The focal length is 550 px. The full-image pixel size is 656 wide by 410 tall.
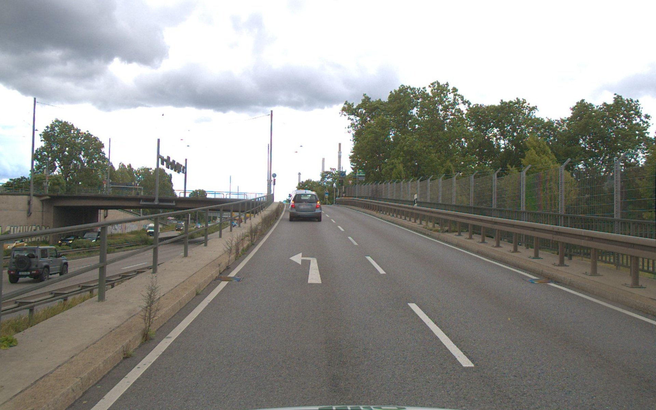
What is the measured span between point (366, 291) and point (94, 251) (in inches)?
1887

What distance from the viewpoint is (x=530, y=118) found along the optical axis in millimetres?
78976

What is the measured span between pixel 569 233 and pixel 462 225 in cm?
1045

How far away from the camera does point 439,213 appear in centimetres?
2279

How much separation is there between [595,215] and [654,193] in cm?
131

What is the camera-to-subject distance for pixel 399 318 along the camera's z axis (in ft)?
23.5

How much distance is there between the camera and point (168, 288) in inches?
329

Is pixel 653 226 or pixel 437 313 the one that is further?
pixel 653 226

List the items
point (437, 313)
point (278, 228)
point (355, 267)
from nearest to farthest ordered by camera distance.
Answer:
point (437, 313) < point (355, 267) < point (278, 228)

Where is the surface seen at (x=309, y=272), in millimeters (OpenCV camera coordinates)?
(-502, 1386, 11358)

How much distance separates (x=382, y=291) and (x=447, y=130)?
6883 centimetres

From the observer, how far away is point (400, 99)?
6578 cm

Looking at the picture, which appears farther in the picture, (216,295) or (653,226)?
(653,226)

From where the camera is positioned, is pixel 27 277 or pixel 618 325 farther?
pixel 27 277

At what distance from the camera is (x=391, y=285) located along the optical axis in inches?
388

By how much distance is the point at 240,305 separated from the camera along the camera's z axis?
800 cm

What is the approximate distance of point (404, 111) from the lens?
62.3 meters

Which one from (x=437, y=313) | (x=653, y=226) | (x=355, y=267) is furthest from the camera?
(x=355, y=267)

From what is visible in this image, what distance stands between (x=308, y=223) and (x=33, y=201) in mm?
57024

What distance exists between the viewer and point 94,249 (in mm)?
51602

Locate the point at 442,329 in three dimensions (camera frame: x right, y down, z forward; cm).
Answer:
(131, 147, 663)

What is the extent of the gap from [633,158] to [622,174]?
41 centimetres

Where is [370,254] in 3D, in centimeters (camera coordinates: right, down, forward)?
(102, 135, 1493)
